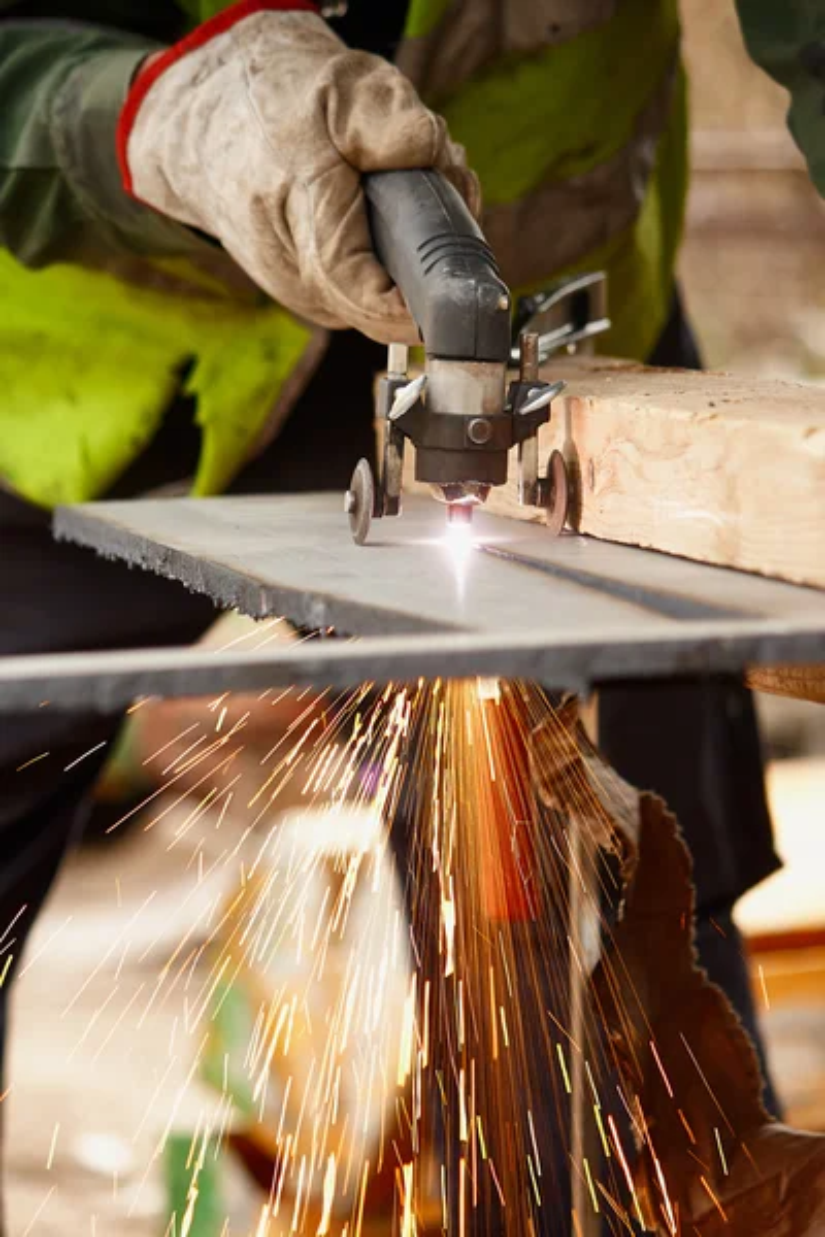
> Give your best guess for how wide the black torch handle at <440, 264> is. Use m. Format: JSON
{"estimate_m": 0.041}
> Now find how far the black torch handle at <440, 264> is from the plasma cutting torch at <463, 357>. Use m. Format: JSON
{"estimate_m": 0.040}
